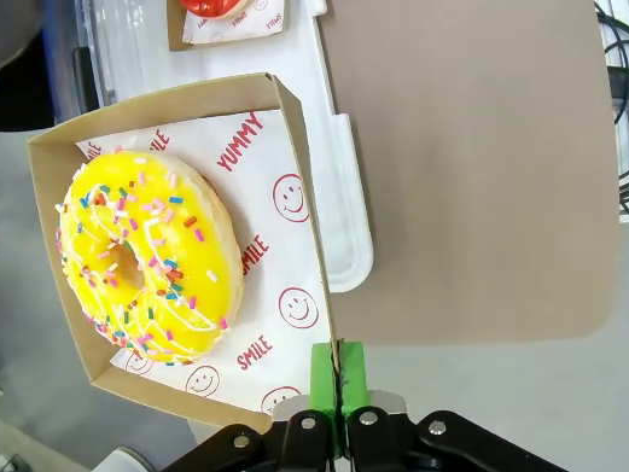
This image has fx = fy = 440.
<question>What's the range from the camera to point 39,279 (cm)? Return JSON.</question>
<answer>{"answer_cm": 231.1}</answer>
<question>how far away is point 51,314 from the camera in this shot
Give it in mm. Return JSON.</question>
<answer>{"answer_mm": 2364}</answer>
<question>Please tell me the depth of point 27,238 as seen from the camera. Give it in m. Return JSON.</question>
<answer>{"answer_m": 2.249}</answer>
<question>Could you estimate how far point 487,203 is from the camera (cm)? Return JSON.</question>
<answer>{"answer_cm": 39.4}</answer>
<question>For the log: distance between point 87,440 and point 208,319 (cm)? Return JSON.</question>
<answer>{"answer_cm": 342.6}</answer>
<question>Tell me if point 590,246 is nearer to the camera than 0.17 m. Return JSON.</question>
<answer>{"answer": false}</answer>
